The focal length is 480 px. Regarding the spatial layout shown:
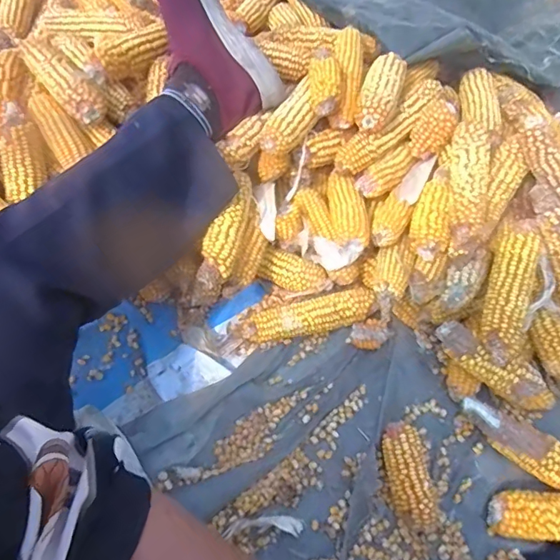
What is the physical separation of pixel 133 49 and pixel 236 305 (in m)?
0.368

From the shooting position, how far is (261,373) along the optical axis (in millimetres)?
624

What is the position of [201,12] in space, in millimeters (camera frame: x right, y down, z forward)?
(-96, -330, 587)

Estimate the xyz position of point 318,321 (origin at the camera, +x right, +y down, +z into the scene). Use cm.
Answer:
(5.2, 5.6, 64.0)

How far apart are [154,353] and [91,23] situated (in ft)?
1.611

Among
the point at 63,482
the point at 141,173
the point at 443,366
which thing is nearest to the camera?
the point at 63,482

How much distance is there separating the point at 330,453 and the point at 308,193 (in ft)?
1.131

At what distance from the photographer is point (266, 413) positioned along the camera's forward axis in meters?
0.613

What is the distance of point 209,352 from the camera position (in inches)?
24.38

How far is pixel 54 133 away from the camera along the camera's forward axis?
607 mm

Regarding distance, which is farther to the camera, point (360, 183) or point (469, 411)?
point (360, 183)

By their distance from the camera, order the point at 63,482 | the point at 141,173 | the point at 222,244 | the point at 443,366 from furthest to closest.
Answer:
the point at 443,366 > the point at 222,244 > the point at 141,173 > the point at 63,482

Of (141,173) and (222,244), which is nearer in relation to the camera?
(141,173)

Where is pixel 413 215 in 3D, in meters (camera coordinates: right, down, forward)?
(0.174, -0.084, 0.620)

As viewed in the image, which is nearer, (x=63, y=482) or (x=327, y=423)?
(x=63, y=482)

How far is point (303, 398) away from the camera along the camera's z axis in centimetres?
62.8

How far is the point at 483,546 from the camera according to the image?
0.553 meters

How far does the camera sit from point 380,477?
1.896 feet

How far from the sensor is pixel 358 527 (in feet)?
1.804

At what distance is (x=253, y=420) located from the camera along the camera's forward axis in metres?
0.607

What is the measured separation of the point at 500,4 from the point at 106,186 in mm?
794

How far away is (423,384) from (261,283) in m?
0.261

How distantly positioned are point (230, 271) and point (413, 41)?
0.438 metres
